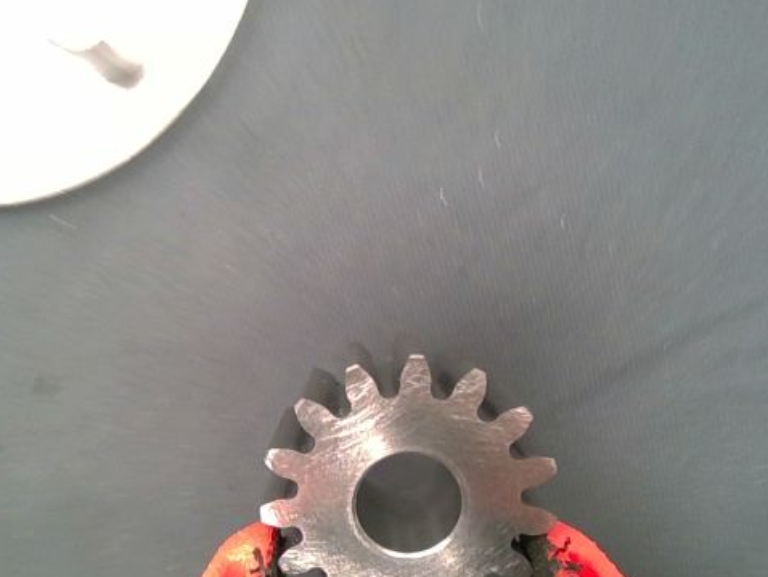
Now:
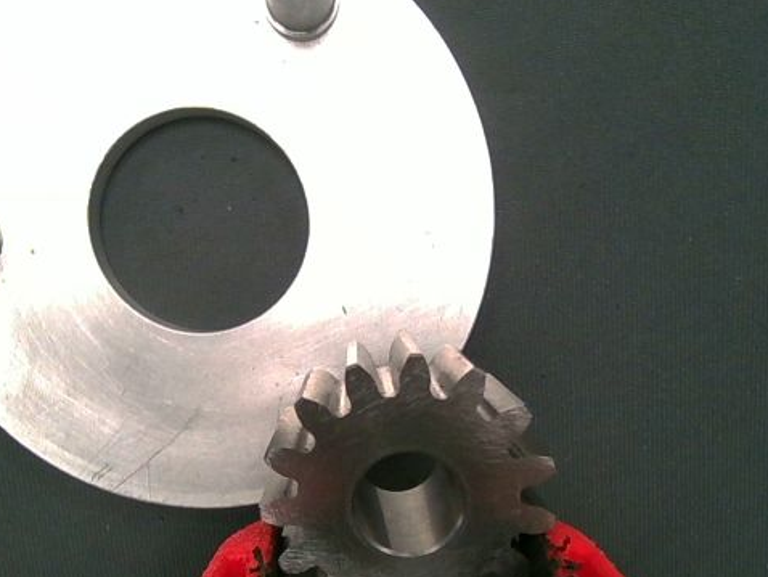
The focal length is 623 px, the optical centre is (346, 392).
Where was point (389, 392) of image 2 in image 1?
moved
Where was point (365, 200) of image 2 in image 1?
out of view
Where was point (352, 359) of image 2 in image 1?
moved
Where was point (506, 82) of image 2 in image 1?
out of view
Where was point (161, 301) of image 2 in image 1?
out of view
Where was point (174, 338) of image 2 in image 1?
out of view
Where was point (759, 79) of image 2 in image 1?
out of view
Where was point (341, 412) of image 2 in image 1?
moved
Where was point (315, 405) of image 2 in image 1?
moved
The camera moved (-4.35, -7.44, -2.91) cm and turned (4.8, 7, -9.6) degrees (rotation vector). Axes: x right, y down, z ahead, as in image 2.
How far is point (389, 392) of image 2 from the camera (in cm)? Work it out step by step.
Same point in image 1: it moved, so can't triangulate
Depth: about 8.1 cm
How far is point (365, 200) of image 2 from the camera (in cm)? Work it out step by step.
Same point in image 1: out of view, so can't triangulate
Depth: about 14.3 cm
